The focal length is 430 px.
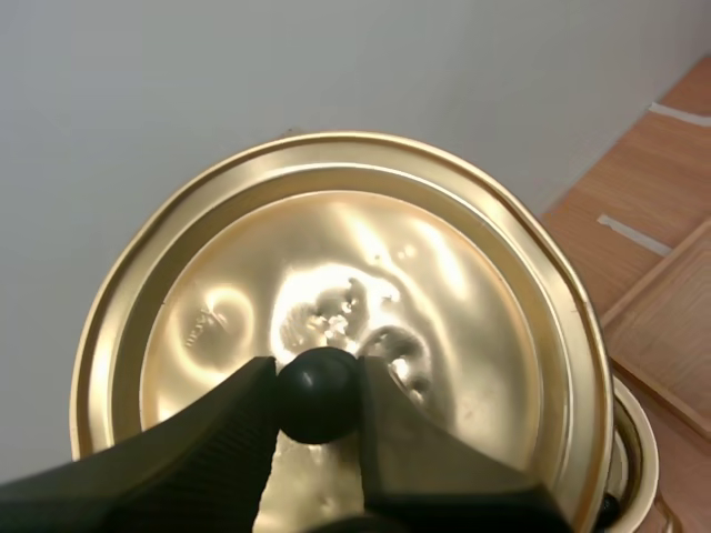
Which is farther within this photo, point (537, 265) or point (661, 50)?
point (661, 50)

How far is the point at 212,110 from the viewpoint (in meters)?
0.271

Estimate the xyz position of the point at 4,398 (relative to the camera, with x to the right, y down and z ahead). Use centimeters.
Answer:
(-25.3, 9.4, 30.2)

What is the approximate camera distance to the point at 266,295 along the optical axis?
5.77 inches

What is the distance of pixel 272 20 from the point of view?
0.262m

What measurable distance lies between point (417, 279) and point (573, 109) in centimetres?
42.4

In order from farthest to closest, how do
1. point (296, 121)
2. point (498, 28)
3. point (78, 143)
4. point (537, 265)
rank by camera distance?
point (498, 28) → point (296, 121) → point (78, 143) → point (537, 265)

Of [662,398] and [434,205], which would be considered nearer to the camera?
[434,205]

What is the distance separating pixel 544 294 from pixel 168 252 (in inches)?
4.81

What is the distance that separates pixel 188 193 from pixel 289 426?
83 mm

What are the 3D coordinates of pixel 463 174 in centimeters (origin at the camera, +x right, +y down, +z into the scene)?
(3.2, -2.9, 13.8)

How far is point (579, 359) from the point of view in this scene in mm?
127

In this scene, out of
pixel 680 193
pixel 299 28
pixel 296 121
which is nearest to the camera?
pixel 299 28

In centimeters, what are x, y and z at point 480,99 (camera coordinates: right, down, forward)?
(10.5, -15.0, 38.7)

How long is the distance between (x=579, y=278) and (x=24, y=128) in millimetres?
272

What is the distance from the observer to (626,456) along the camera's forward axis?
334 mm

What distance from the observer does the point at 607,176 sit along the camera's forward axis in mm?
529

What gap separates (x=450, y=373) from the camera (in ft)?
0.453

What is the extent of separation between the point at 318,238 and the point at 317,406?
0.057 metres

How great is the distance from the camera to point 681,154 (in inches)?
19.47

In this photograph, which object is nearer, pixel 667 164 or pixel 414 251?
pixel 414 251

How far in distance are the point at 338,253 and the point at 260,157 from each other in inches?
1.65

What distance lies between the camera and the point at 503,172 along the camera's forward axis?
1.517 feet
